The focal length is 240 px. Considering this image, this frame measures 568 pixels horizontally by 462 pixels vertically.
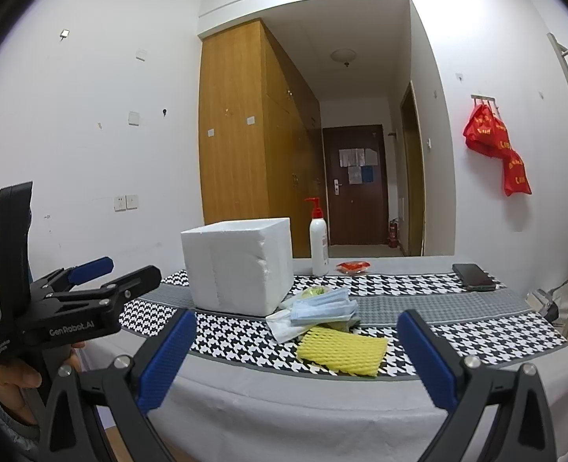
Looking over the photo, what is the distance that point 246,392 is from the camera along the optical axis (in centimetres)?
23.3

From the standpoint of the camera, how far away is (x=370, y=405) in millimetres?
190

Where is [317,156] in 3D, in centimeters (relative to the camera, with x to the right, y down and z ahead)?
(49.1, -111.5, 349.2)

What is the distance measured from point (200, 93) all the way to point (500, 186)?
2.383 m

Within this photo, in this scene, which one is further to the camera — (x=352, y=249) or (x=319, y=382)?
(x=352, y=249)

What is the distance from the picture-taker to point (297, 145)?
8.140 ft

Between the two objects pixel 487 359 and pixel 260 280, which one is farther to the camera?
pixel 260 280

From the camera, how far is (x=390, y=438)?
153 millimetres

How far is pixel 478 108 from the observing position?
977 mm

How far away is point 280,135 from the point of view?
1953mm

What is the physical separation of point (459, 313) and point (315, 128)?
3570mm

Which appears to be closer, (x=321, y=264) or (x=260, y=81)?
(x=321, y=264)

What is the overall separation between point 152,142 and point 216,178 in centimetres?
60.9

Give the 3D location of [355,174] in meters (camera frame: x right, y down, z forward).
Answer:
(1.189, -0.953, 3.856)

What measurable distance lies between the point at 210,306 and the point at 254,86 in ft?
5.588

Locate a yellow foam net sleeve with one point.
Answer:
(343, 350)

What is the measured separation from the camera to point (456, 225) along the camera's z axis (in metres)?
1.214

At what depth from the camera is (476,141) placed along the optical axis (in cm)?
102.1
